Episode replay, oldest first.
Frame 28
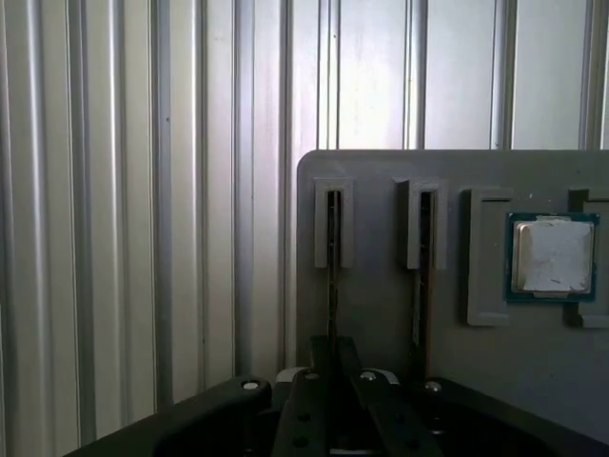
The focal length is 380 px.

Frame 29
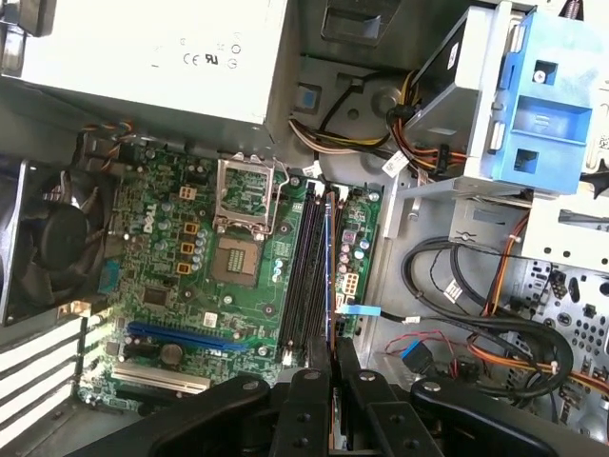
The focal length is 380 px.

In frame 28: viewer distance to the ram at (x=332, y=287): 7 inches.
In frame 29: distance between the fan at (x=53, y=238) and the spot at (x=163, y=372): 7 inches.
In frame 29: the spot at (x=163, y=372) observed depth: 14 inches.
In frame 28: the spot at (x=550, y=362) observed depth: 7 inches.
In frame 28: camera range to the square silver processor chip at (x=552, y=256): 6 inches.
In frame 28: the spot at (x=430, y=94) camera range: 7 inches.
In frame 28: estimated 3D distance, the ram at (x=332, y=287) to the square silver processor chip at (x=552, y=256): 4 inches.
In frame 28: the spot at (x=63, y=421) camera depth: 7 inches.
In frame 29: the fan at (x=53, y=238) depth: 9 inches.
